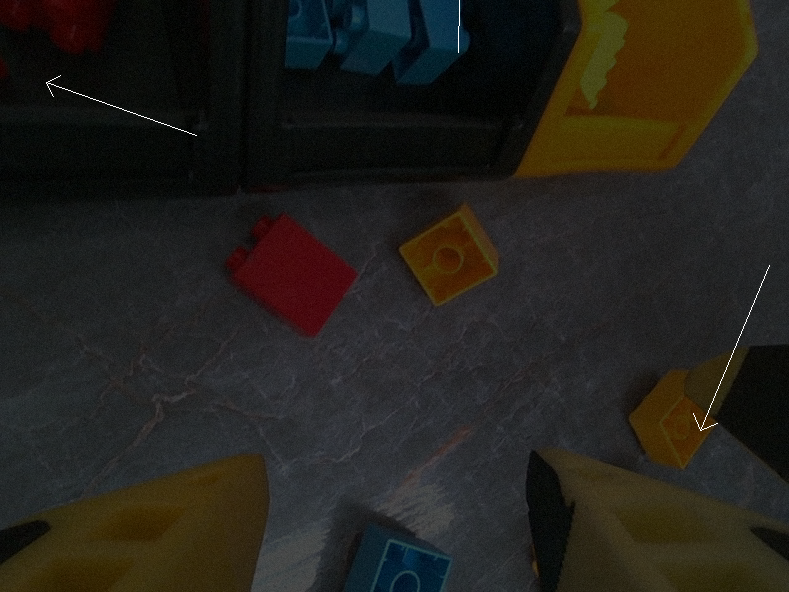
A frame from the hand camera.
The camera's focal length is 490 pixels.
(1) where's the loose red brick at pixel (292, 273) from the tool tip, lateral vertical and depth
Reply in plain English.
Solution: To land the fingertips on the loose red brick at pixel (292, 273), translate the gripper 3.9 centimeters to the left, 0.0 centimeters up and 9.9 centimeters forward.
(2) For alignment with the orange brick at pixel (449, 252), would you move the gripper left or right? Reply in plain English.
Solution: From the hand's current position, the orange brick at pixel (449, 252) is to the right.
